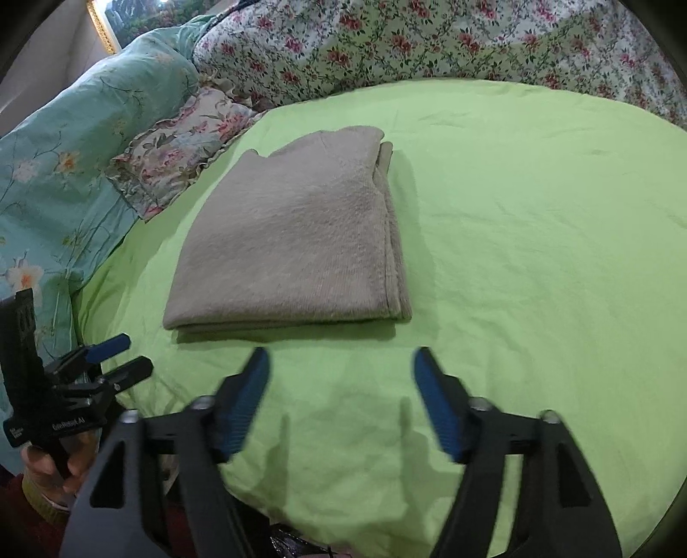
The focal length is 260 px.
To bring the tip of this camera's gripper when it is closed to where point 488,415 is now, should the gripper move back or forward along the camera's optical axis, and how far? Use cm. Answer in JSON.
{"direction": "back", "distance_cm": 6.2}

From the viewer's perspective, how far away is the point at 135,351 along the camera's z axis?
0.797ft

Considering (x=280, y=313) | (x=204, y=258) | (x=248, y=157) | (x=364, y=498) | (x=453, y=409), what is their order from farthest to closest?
(x=248, y=157)
(x=204, y=258)
(x=280, y=313)
(x=364, y=498)
(x=453, y=409)

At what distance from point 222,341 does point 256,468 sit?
11.4 centimetres

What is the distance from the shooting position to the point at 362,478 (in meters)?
0.128

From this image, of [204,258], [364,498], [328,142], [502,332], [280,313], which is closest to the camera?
[364,498]

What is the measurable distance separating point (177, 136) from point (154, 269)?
39.9 centimetres

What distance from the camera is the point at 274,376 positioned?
0.600 feet

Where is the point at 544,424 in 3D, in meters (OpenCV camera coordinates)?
(0.065, 0.045, 0.058)

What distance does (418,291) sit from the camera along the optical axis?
0.190 meters

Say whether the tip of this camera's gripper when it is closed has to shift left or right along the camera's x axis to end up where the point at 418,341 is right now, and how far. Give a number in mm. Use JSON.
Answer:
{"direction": "right", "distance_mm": 50}

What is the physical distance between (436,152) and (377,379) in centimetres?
28.1

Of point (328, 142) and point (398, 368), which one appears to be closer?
point (398, 368)

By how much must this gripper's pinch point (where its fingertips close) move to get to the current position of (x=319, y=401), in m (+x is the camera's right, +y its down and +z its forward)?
(-0.016, 0.041, 0.035)

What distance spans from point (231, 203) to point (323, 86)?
0.463m

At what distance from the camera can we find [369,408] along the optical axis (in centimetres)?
15.2

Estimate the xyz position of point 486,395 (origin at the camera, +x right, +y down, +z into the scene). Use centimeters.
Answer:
(8.7, 6.6, 13.2)

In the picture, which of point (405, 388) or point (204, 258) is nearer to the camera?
point (405, 388)

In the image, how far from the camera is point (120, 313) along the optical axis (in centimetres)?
31.3

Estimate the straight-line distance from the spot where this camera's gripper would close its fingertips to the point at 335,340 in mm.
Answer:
57

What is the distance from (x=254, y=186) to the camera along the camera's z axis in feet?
0.835

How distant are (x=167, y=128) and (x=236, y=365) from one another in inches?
26.11

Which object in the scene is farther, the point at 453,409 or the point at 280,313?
the point at 280,313

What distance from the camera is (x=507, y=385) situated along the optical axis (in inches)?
5.10

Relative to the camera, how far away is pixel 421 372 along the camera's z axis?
102 mm

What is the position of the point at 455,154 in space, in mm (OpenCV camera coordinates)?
(141, -160, 278)

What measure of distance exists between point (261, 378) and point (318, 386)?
0.077 meters
